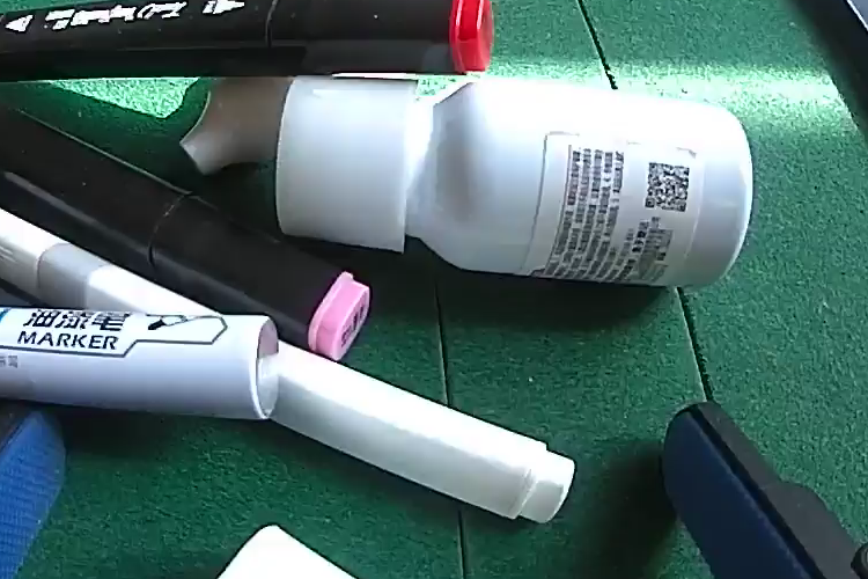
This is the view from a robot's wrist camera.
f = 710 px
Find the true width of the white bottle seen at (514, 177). 3.1 cm.
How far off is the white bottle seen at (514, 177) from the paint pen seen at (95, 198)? 7.5 cm.
